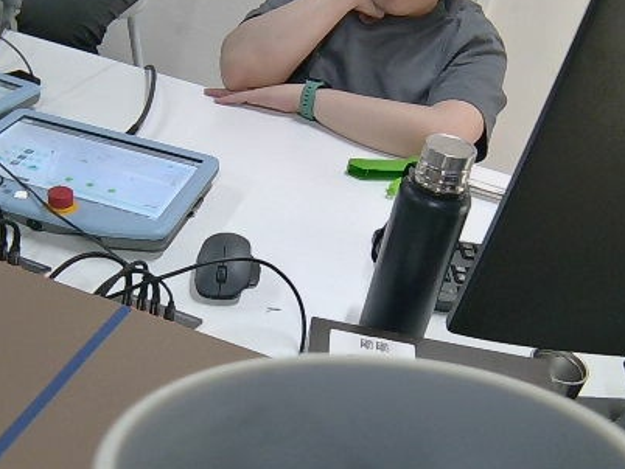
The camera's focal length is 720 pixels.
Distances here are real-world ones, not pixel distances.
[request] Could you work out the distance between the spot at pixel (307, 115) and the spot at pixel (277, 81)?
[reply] approximately 8.7cm
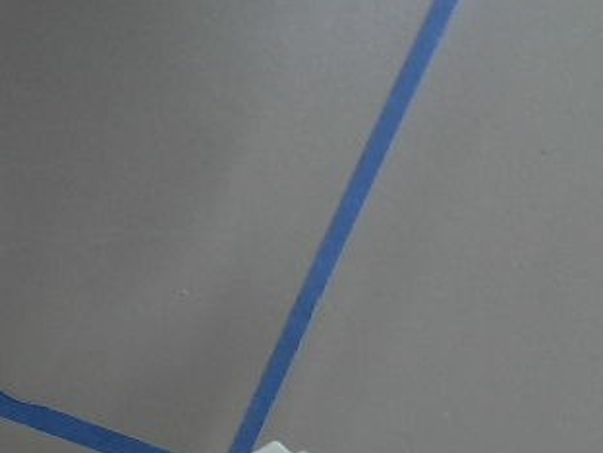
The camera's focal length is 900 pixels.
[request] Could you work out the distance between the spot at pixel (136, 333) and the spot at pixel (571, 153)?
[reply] approximately 20.7cm
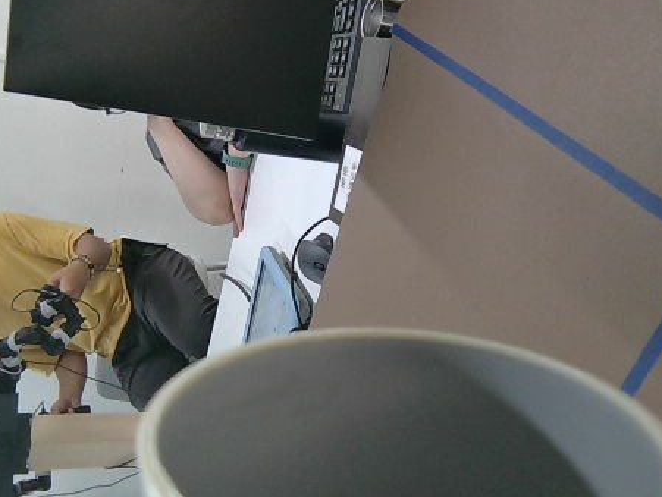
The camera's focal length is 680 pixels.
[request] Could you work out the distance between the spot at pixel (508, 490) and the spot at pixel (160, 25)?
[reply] approximately 61.8cm
